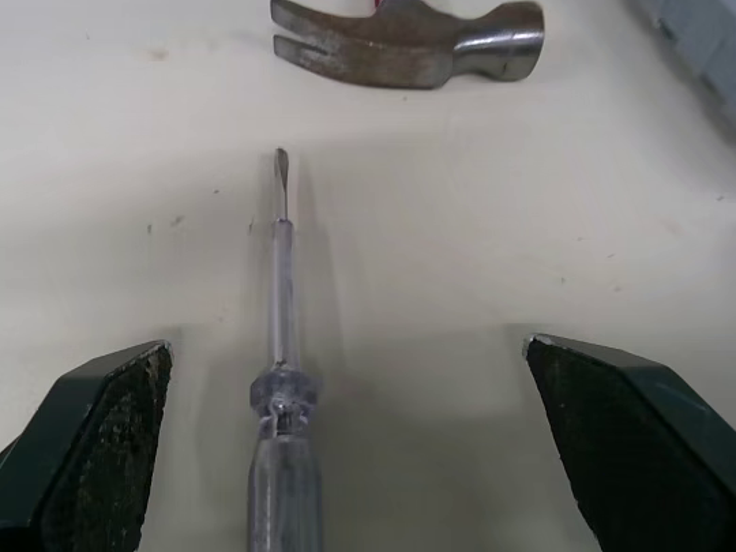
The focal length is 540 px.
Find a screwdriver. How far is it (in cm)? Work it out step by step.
Position in the image: (277, 424)
Edge pixels: (251, 388), (316, 388)
Span in pixels = 316 − 251 = 65 px
Real span ≈ 1.2 cm
Depth = focal length × real span ÷ span in pixels = 540 × 1.2 ÷ 65 = 10.0 cm
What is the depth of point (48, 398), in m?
0.070
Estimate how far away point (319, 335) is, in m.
0.107
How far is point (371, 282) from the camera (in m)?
0.113
